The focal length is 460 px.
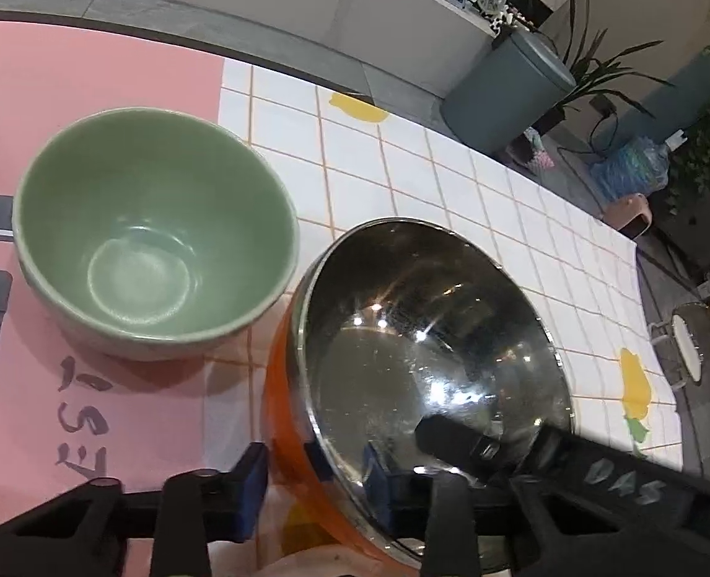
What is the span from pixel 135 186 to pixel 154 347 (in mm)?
90

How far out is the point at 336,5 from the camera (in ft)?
3.81

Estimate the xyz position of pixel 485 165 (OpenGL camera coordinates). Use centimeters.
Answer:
(12.9, 12.3, -43.4)

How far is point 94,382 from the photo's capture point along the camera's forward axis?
6.21 inches

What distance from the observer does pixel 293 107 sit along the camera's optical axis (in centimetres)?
31.6

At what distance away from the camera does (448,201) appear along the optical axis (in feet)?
1.18

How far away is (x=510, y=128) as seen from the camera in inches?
53.57

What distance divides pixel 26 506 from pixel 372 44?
57.12 inches

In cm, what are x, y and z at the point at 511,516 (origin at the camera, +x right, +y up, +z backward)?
(3.4, -4.7, -8.6)

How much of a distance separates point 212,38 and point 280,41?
8.63 inches

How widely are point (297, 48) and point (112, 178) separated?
120.1 cm

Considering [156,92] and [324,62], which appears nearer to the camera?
[156,92]

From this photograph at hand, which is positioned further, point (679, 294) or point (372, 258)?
point (679, 294)

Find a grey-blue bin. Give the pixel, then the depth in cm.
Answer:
(507, 93), 126.7 cm

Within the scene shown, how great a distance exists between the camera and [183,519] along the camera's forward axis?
73mm

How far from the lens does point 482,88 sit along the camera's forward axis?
131.1 centimetres

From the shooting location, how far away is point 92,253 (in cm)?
17.2

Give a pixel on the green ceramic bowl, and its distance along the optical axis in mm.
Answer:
(154, 233), 193 mm

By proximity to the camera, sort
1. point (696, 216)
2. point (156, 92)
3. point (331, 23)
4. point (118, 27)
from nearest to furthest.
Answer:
point (156, 92) → point (118, 27) → point (331, 23) → point (696, 216)
